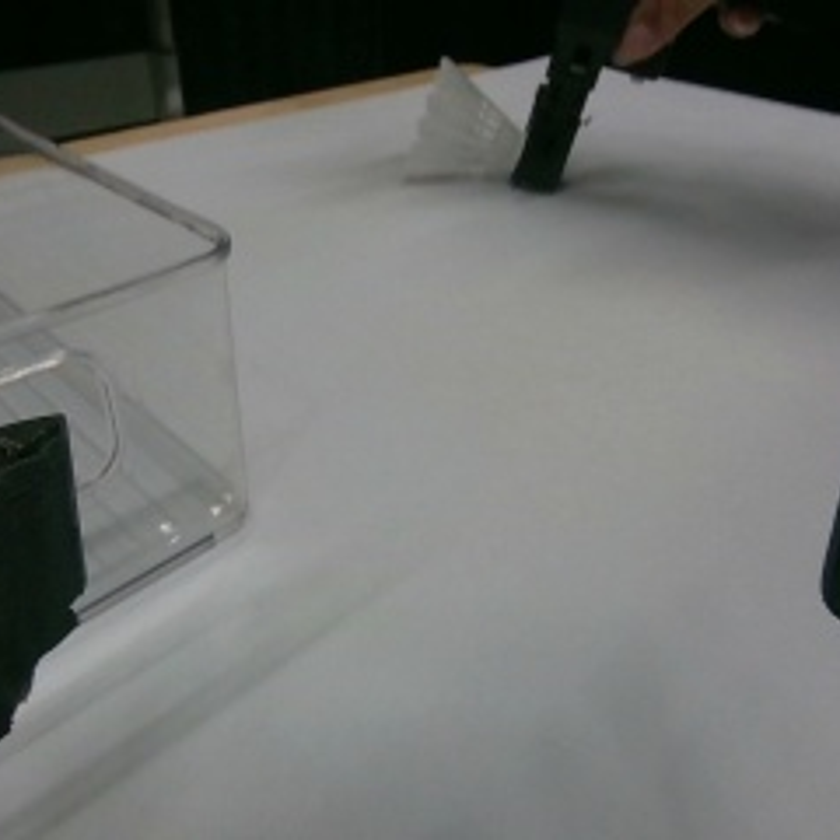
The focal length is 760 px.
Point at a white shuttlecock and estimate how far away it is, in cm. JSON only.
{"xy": [467, 148], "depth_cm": 40.4}
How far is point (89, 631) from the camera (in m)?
0.17
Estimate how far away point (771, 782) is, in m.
0.15
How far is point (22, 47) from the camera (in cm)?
170.4
